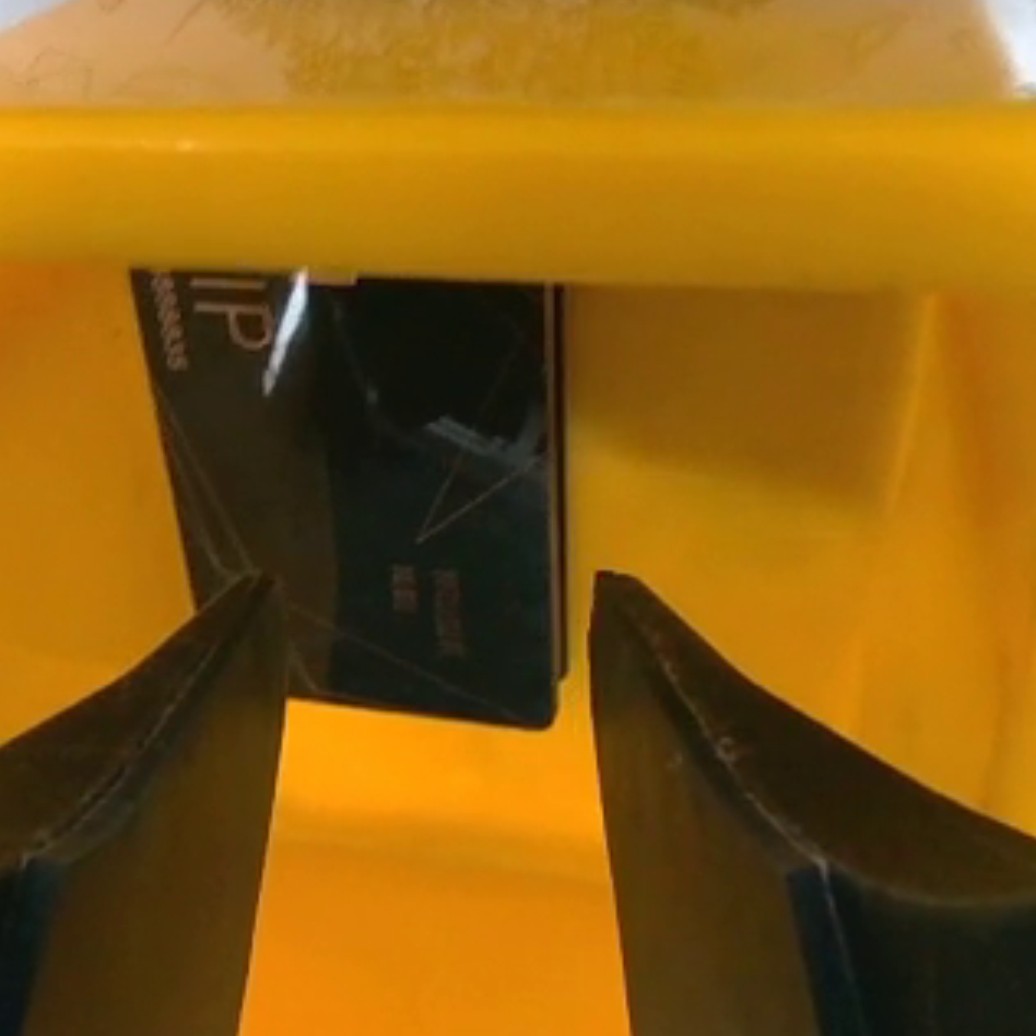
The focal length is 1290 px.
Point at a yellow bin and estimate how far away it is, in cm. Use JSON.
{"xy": [916, 339], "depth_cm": 14.6}
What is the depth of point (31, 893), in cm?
6.3
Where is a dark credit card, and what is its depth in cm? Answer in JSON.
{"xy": [355, 424], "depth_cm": 15.4}
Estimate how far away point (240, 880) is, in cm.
12.0
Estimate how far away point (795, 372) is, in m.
0.153
